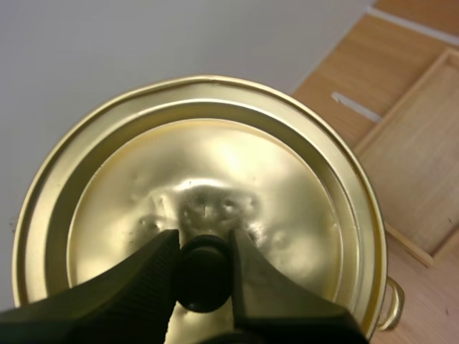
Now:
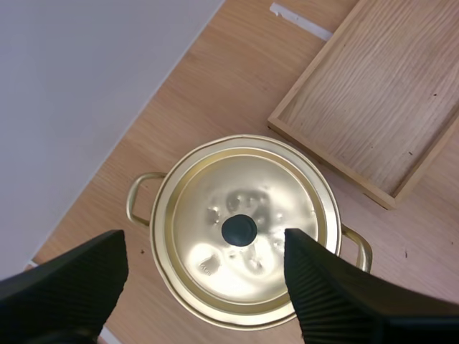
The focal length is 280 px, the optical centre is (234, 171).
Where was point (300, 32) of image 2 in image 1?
[355, 115]
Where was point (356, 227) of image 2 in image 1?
[398, 279]
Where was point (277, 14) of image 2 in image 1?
[337, 100]
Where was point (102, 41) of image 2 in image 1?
hidden
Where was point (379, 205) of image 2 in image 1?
[420, 262]
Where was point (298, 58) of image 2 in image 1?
[353, 135]
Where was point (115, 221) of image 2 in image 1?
hidden
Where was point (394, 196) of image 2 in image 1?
[432, 256]
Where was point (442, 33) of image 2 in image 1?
out of view
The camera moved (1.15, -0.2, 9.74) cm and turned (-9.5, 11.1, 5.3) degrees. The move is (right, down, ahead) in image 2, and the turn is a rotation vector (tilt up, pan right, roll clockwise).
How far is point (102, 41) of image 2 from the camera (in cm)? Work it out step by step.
Same point in image 1: hidden, so can't triangulate
Depth ≈ 25.3 cm
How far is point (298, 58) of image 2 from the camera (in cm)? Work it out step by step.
Same point in image 1: (353, 135)
Lens distortion: small
Corrected for the turn = (353, 135) rotated by (9.5, -11.1, -5.3) degrees = (291, 82)
Parallax in y = 82 - 58 = 24 px
Pixels from centre = 82 - 171 = -89 px
Depth = (focal length × move down - pixels from centre × move ahead) / parallax = (280 × (-0.2) - (-89) × 9.74) / 24 = (-56 - (-866.86)) / 24 = 810.86 / 24 = 33.8 cm
